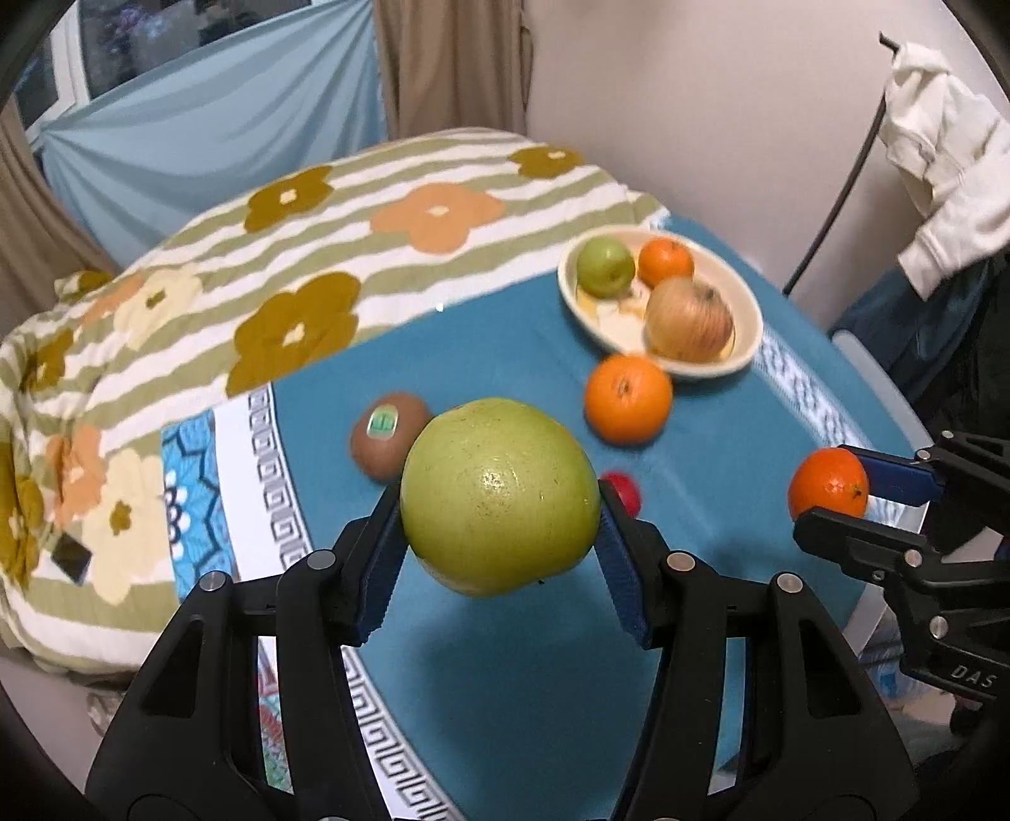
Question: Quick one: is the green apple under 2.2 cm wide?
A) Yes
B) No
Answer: B) No

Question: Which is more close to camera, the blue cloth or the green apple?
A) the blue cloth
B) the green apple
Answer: B) the green apple

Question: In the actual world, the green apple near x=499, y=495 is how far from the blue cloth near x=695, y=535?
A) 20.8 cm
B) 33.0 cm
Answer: A) 20.8 cm

